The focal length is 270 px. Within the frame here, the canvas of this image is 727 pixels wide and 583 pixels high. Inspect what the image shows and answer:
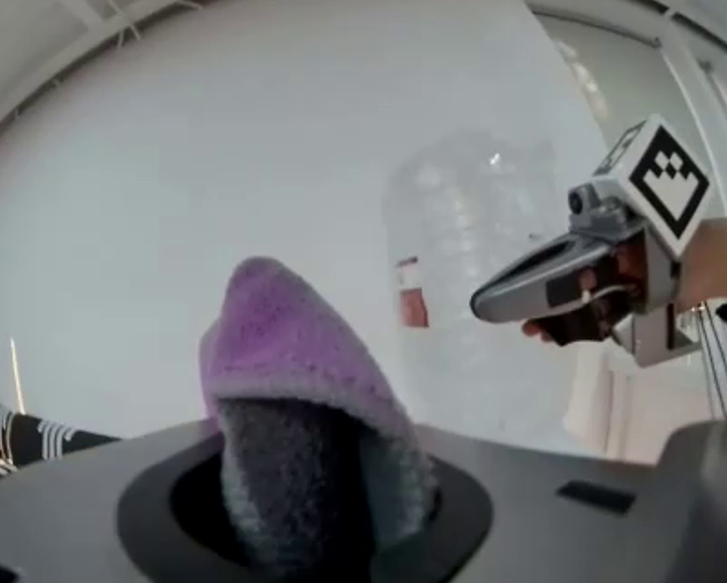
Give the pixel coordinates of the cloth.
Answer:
[295,393]

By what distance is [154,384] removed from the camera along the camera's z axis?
2.615ft

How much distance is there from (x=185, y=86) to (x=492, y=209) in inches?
50.23

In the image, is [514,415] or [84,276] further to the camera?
[84,276]

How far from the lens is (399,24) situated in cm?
85.3

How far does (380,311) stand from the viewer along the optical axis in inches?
32.41

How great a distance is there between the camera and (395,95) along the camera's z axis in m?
0.843

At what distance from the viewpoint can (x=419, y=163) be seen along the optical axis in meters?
0.388

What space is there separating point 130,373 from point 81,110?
1463mm

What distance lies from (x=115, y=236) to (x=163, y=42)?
105.4cm

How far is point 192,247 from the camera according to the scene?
2.675 ft

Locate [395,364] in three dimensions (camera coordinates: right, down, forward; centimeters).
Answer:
(9.8, 21.7, 82.2)

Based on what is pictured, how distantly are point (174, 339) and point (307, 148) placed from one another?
810 mm

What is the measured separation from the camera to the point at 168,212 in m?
0.816

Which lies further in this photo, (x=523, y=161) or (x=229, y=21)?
(x=229, y=21)

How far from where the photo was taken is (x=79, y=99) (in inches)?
31.66

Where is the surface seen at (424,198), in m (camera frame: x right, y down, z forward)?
(0.090, -0.131, 0.383)

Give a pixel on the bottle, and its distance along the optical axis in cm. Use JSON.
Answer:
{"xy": [477, 245], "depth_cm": 35.6}
